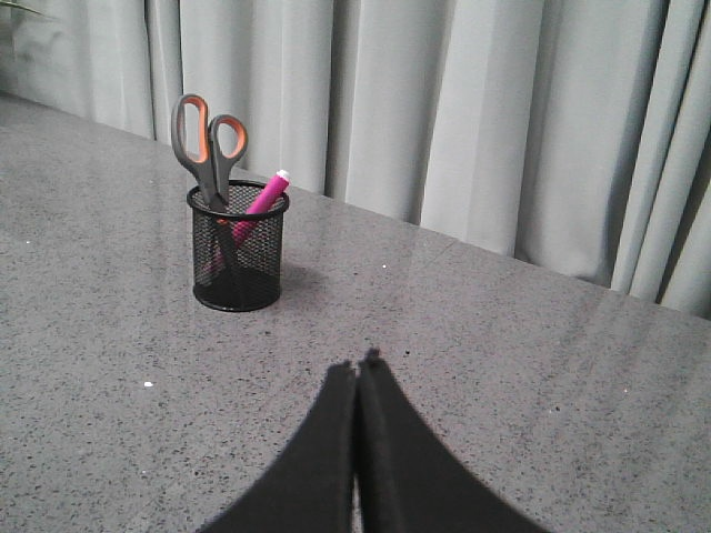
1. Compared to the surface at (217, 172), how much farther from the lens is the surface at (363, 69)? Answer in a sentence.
The surface at (363, 69) is farther from the camera than the surface at (217, 172) by 18.7 centimetres.
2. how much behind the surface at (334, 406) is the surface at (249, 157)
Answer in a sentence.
Compared with the surface at (334, 406), the surface at (249, 157) is farther from the lens by 74.3 centimetres.
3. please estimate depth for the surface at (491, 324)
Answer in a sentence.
The image puts the surface at (491, 324) at a depth of 50.3 centimetres.
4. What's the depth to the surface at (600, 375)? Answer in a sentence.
The distance between the lens and the surface at (600, 375) is 45.0 centimetres.
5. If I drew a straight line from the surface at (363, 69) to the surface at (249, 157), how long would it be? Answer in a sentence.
The real-world distance between the surface at (363, 69) and the surface at (249, 157) is approximately 25.3 centimetres.
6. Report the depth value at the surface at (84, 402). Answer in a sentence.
Measured from the camera, the surface at (84, 402) is 36.3 centimetres away.
